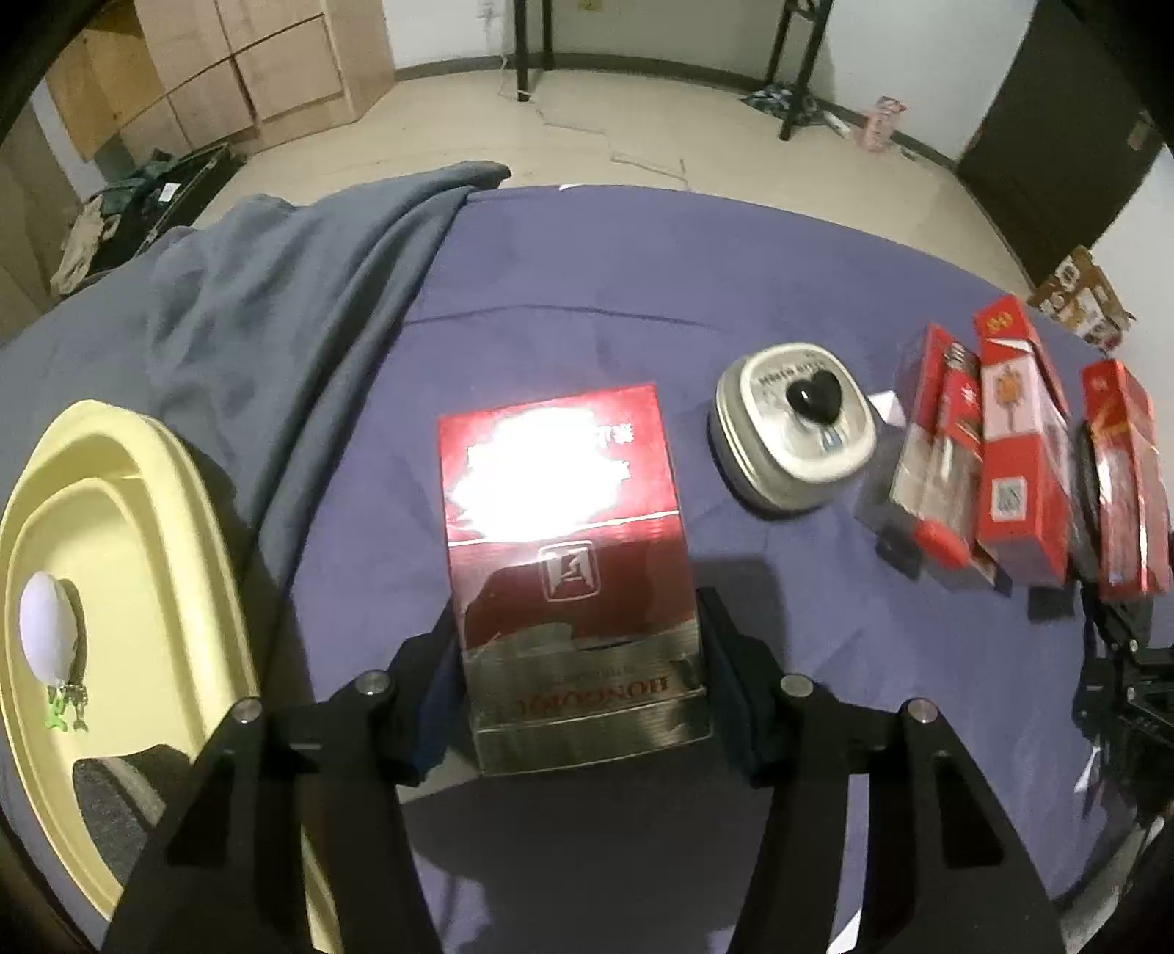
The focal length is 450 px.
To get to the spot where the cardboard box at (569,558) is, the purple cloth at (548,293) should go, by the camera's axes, 0.009 metres right, 0.087 metres down and 0.060 metres back.
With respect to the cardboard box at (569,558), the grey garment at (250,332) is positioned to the left in the frame.
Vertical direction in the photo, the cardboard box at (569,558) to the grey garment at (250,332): up.
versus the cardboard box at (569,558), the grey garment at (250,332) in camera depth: farther
